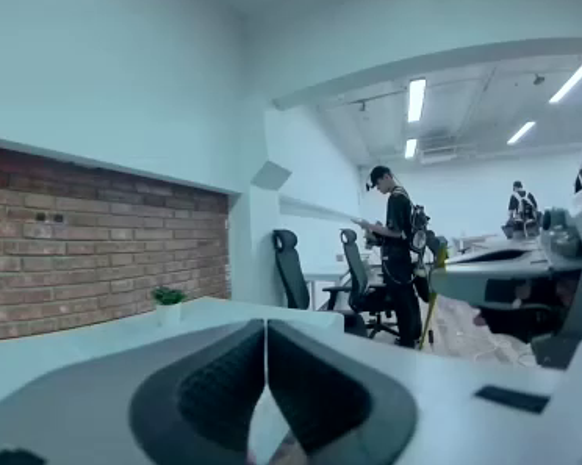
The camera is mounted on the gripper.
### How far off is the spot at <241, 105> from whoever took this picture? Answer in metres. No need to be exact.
1.57m.

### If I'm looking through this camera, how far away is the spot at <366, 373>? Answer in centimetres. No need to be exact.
7cm.

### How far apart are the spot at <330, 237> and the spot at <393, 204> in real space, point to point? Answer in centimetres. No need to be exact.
215cm.

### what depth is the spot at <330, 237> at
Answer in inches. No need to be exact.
158in.

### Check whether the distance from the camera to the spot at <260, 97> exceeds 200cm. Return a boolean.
False

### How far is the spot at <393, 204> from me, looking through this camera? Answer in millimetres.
1888mm.

